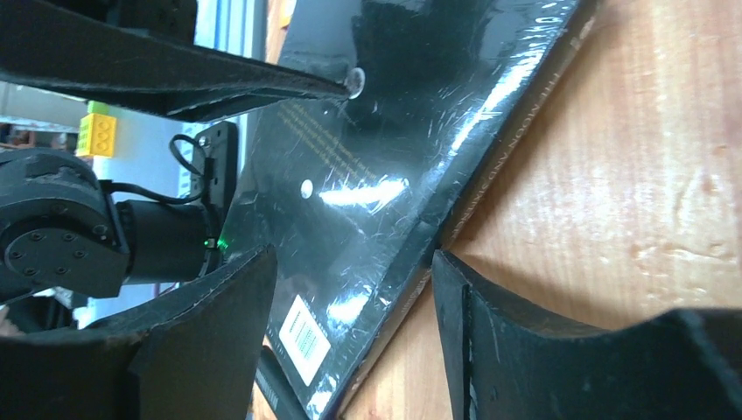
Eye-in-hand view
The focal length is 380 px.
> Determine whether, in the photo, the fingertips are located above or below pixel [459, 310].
In the photo, the fingertips are above pixel [459, 310].
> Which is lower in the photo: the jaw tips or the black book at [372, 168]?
In the photo, the jaw tips appear lower than the black book at [372, 168].
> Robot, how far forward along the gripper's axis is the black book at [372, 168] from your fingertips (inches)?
The black book at [372, 168] is 1.4 inches ahead.
